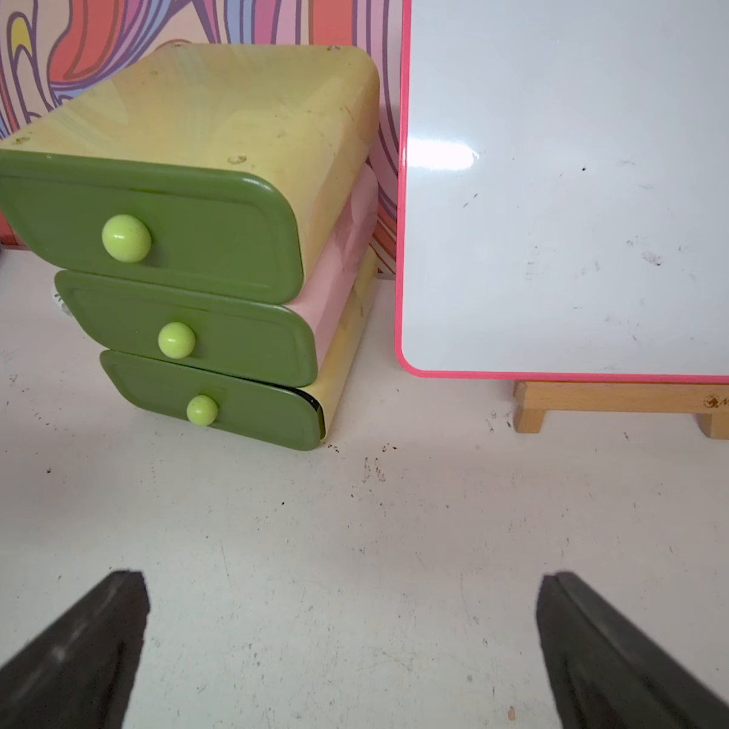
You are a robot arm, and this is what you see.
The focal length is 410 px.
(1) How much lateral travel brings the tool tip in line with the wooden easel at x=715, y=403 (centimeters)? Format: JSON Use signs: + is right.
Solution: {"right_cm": 27.5}
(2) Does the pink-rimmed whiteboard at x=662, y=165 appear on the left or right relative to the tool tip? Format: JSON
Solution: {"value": "right"}
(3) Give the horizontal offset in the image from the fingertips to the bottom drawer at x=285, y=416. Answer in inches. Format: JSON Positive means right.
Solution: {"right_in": -2.0}
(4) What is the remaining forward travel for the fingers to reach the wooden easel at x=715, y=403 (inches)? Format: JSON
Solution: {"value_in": 8.0}
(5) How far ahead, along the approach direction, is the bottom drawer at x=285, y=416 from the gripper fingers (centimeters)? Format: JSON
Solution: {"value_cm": 21.0}
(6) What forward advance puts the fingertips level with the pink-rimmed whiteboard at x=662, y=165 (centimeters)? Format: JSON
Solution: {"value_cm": 24.9}
